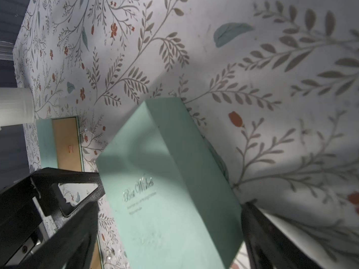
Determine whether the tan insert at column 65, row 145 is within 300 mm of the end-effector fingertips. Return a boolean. True
